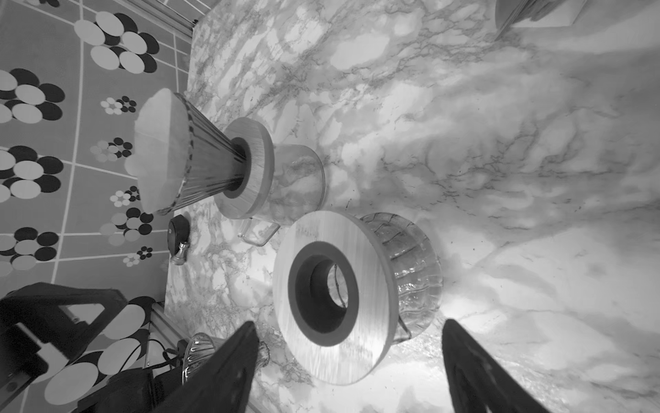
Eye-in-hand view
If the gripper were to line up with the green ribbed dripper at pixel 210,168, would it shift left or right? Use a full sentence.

With respect to the fingers, the green ribbed dripper at pixel 210,168 is located on the left.

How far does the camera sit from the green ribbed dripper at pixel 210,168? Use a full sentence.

In camera coordinates, the green ribbed dripper at pixel 210,168 has a depth of 18.9 cm.

